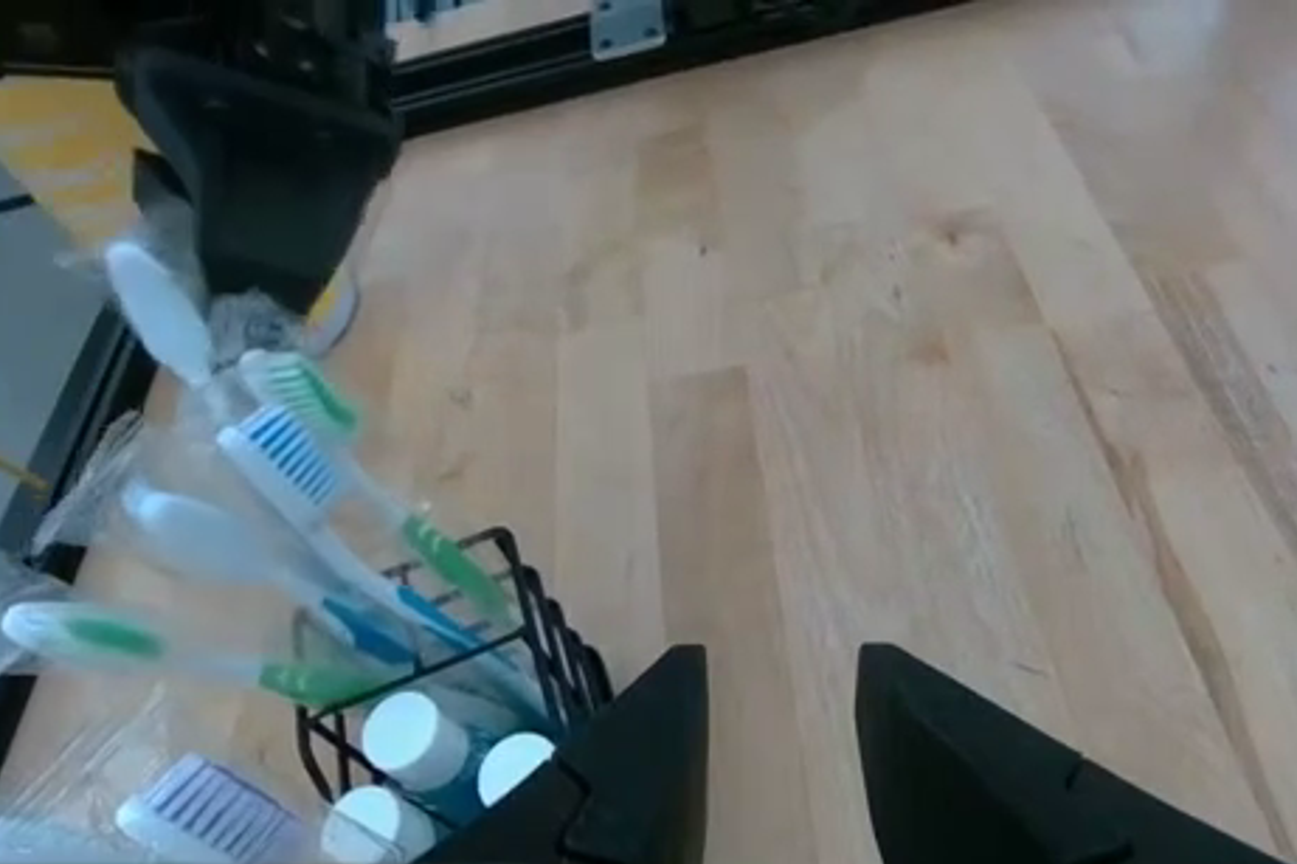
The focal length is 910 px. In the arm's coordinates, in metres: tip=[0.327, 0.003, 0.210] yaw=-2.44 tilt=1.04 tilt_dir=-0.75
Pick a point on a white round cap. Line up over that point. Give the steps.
White round cap: pixel (375, 831)
Spot straight below the gripper: below the image
Error right in the image: about -0.111 m
Error up in the image: about 0.024 m
Image right, in the arm's axes = (cos(yaw), sin(yaw)) = (cos(-2.44), sin(-2.44)) = (-0.764, -0.645)
Image up, in the arm's axes = (-sin(yaw), cos(yaw)) = (0.645, -0.764)
Move = error right * image right + error up * image up = -0.111 * (-0.764, -0.645) + 0.024 * (0.645, -0.764) = (0.100, 0.053) m
Goal = tip + move = (0.327, 0.003) + (0.100, 0.053) = (0.427, 0.056) m
Distance to move = sqrt(0.100^2 + 0.053^2) = 0.113 m
Already lined up (within 0.02 m)? 0.113 >= 0.02, so no
